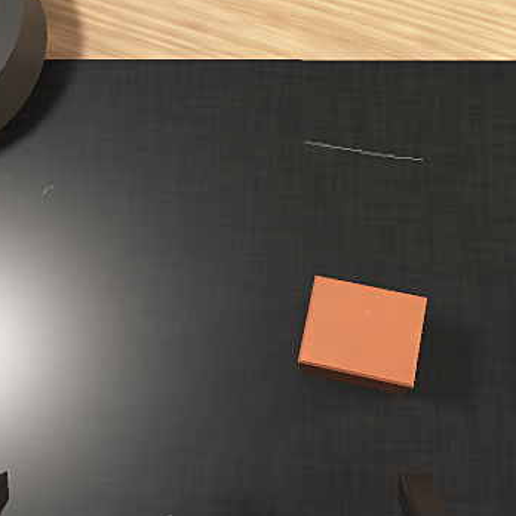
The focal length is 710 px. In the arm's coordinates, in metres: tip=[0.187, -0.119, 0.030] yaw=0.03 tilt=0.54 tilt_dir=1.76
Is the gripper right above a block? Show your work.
Block: pixel (362, 335)
Going straight down, the gripper lands at: (237, 470)
Offset right in the picture ≈ 0.040 m
Offset up in the picture ≈ 0.038 m
Picture right, in the arm's axes = (cos(yaw), sin(yaw)) = (cos(0.03), sin(0.03)) = (1.000, 0.030)
Picture up, in the arm's axes = (-sin(yaw), cos(yaw)) = (-0.030, 1.000)
Move = offset right × picture right + offset up × picture up = 0.040 × (1.000, 0.030) + 0.038 × (-0.030, 1.000) = (0.039, 0.039) m
New position = tip + move = (0.187, -0.119) + (0.039, 0.039) = (0.226, -0.080) m
Distance to move = √(0.039² + 0.039²) = 0.055 m
Lined up (within 0.02 m)? 0.055 ≥ 0.02, so no
